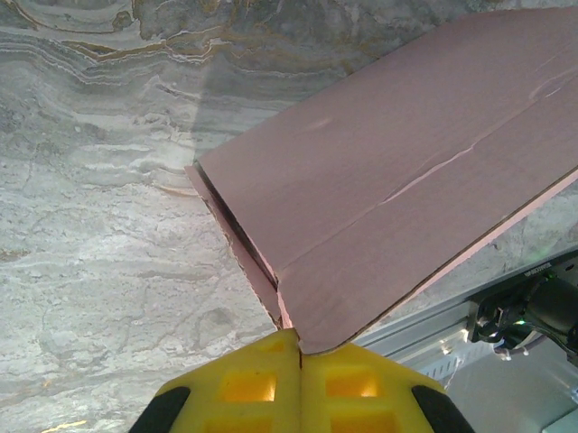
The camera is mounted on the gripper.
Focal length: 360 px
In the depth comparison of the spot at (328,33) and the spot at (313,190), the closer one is the spot at (313,190).
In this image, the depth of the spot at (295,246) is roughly one hundred five millimetres.
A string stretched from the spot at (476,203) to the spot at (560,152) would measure thirty-two millimetres.
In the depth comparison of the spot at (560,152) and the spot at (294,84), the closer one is the spot at (560,152).
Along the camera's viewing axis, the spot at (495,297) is three hundred ninety-seven millimetres out.
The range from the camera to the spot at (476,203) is ninety-eight millimetres.
